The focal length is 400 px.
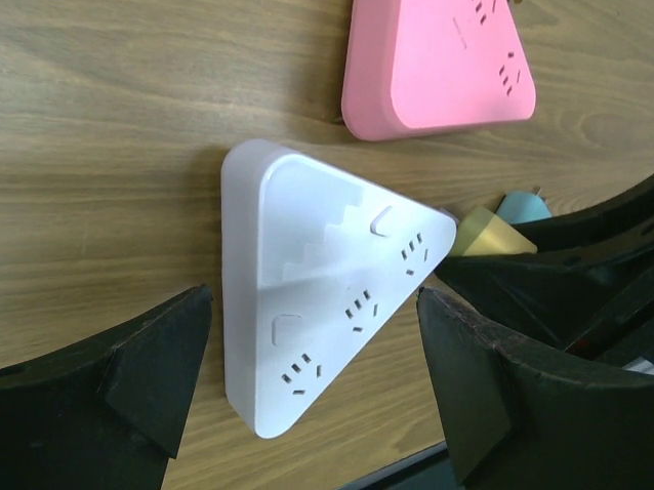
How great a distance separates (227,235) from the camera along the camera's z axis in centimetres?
15.8

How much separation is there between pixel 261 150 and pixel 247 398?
10.7 centimetres

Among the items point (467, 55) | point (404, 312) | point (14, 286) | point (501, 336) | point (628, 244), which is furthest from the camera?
point (404, 312)

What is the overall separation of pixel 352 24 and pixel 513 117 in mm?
107

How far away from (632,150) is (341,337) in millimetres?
375

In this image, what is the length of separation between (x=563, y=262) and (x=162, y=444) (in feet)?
0.610

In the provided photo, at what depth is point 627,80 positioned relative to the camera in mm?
353

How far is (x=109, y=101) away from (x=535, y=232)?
0.227 metres

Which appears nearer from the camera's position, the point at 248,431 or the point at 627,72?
the point at 248,431

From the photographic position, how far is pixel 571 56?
302mm

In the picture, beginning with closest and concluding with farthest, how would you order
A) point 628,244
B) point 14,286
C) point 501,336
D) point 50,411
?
point 50,411
point 501,336
point 14,286
point 628,244

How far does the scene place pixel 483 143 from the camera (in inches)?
10.61

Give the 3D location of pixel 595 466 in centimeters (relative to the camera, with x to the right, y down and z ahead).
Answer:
(3.9, 3.2, 5.7)

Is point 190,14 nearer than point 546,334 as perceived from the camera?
Yes

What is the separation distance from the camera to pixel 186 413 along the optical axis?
0.127 m

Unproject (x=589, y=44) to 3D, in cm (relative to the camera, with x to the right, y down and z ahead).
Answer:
(20.6, -15.7, 31.2)

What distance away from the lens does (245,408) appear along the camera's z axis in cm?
18.1

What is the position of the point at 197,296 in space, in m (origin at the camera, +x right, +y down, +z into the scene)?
(-0.045, 0.018, 0.138)

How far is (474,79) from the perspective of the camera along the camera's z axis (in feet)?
0.644

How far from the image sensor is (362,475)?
0.896 ft

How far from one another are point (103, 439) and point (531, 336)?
0.689ft

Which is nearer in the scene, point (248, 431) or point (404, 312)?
point (248, 431)

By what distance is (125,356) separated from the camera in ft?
0.295
